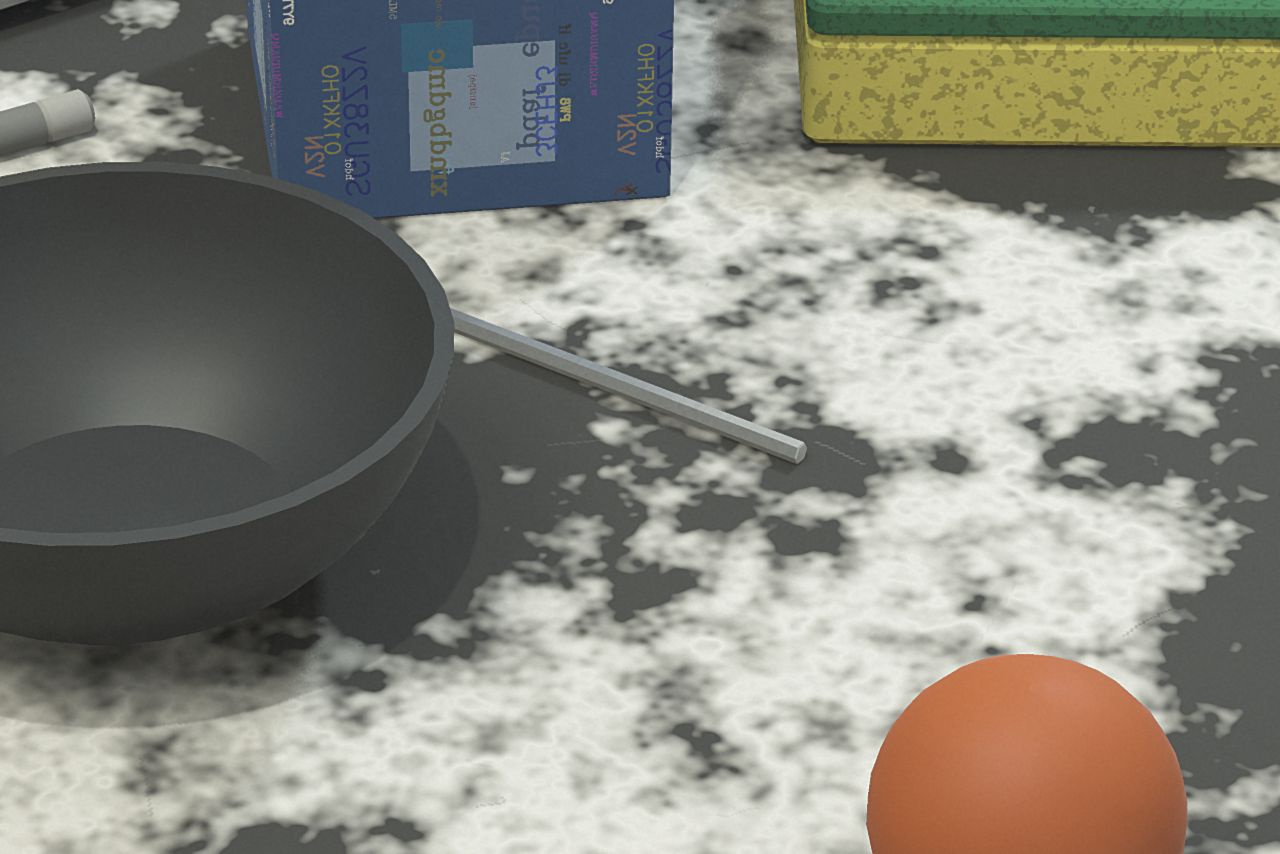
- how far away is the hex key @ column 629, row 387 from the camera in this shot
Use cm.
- 66.7 centimeters
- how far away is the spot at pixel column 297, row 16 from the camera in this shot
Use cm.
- 68.8 centimeters
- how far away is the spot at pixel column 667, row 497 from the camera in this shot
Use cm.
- 64.7 centimeters
